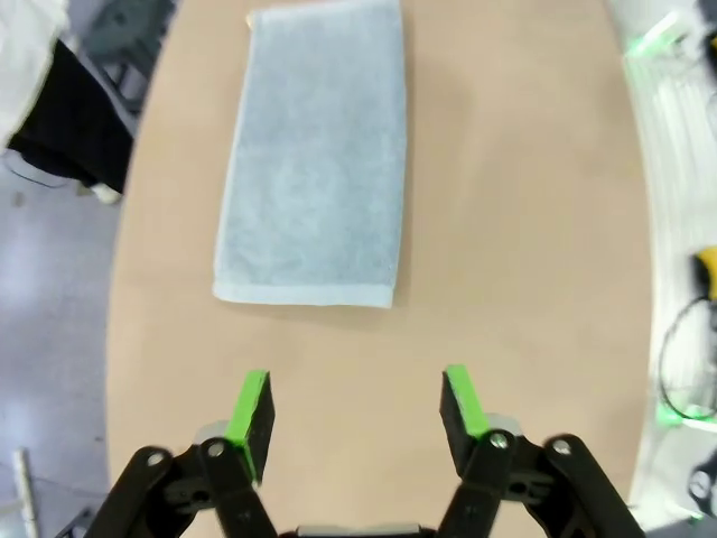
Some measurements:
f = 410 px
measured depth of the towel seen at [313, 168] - 39 cm
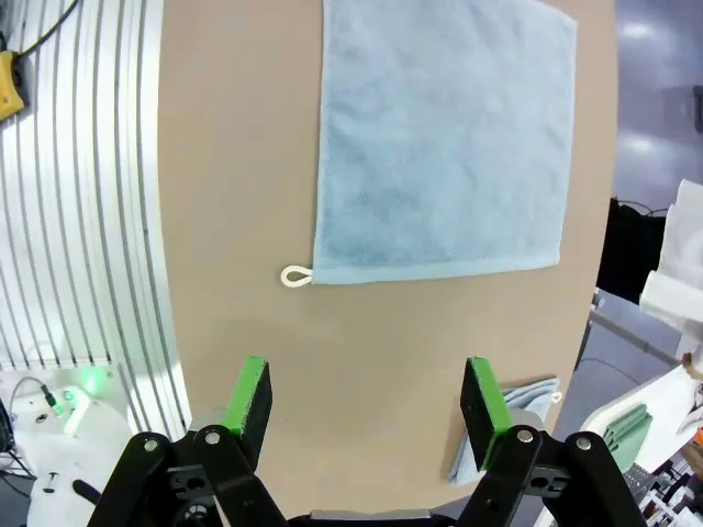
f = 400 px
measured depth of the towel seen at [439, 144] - 40 cm
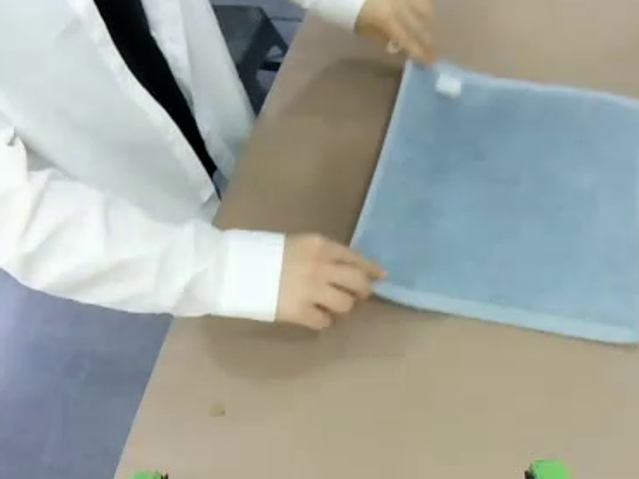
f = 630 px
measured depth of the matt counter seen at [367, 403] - 65 cm
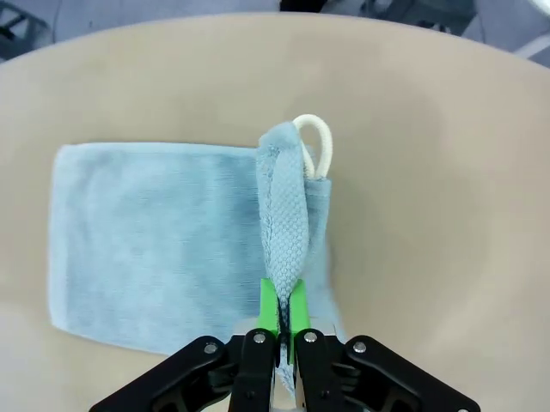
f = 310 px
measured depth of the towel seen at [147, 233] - 24 cm
